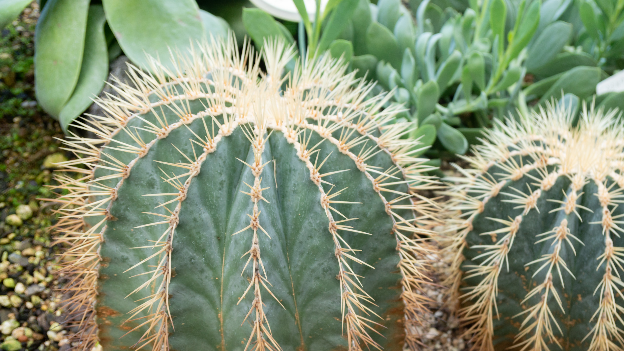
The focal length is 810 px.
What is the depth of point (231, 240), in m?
0.506
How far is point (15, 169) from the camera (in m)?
0.681
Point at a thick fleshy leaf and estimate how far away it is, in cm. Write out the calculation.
Pixel: (89, 68)
Opposite edges: (66, 130), (101, 7)
Size in the image = √((101 - 66)² + (130 - 7)²) = 128 px
Physical size ≈ 10.5 cm
Depth = focal length · physical size / size in the image = 810 · 10.5 / 128 = 66.4 cm
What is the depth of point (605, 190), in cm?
58.7
